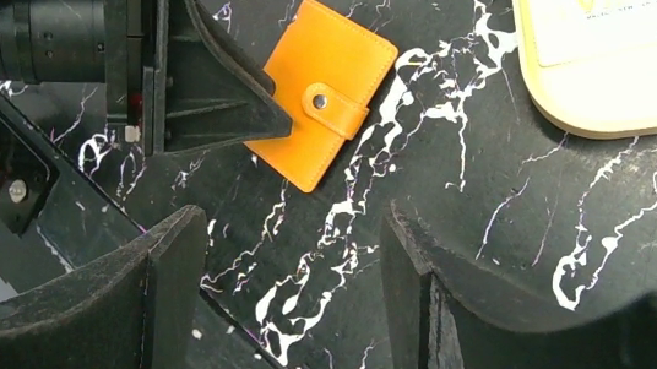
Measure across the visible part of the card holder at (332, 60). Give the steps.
Real span: about 10.2 cm
Edges: (273, 167), (353, 24)
Span in the image = sqrt((353 - 273)^2 + (167 - 24)^2) = 164 px
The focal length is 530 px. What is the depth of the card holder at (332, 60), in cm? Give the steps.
Depth = focal length * real span / span in the image = 530 * 10.2 / 164 = 33.0 cm
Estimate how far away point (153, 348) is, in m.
0.10
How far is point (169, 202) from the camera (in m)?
0.39
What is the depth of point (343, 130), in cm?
32.2
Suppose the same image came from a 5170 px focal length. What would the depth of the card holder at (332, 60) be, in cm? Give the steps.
Depth = focal length * real span / span in the image = 5170 * 10.2 / 164 = 321.5 cm
